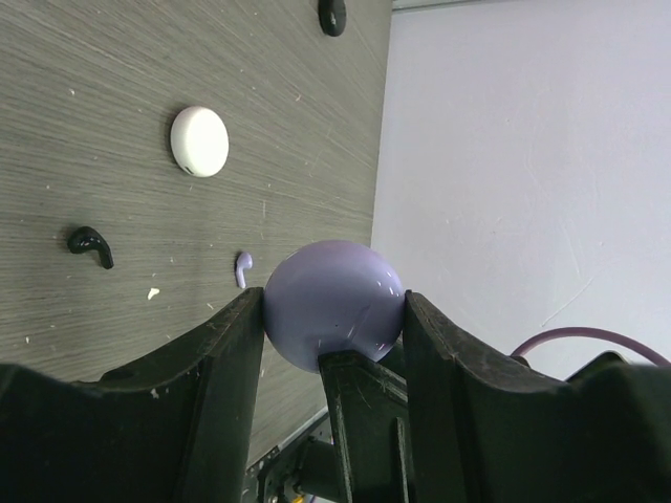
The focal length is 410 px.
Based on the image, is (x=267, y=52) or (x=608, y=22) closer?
(x=267, y=52)

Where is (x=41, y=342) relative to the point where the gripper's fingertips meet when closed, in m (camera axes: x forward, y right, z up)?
(0.063, -0.152, -0.030)

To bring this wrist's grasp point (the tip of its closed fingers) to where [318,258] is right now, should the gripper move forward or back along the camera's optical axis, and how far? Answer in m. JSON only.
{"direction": "back", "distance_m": 0.018}

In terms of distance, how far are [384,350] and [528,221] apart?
65.5 cm

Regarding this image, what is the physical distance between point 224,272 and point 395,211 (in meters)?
0.491

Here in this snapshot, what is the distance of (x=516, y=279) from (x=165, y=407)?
732 mm

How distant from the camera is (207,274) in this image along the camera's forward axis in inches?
13.08

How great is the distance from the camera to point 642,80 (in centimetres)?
65.1

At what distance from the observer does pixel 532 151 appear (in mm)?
706

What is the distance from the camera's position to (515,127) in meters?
0.716

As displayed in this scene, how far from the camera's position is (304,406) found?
0.541 meters

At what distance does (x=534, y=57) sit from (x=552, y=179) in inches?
8.60

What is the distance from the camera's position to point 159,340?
291 millimetres

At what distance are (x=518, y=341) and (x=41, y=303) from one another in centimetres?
69.5

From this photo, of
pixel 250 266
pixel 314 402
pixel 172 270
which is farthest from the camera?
pixel 314 402

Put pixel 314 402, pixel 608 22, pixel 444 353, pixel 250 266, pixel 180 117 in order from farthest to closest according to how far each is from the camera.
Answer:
pixel 608 22, pixel 314 402, pixel 250 266, pixel 180 117, pixel 444 353

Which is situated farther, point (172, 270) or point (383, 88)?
point (383, 88)

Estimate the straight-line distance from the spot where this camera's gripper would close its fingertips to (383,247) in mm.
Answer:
652

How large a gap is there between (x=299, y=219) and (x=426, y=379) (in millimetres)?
388

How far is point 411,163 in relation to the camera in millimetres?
779

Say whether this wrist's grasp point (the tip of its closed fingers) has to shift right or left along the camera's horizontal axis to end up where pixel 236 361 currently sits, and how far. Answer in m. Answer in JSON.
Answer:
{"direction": "left", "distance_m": 0.023}

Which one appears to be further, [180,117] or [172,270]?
[172,270]

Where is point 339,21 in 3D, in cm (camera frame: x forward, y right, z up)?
(48.6, 0.4, 27.6)

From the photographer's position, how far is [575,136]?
2.240 feet

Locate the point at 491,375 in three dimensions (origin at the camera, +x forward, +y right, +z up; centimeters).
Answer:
(7.5, 2.8, -2.2)

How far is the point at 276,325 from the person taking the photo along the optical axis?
0.436 feet

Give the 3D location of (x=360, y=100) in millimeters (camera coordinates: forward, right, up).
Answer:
(638, 38, 238)
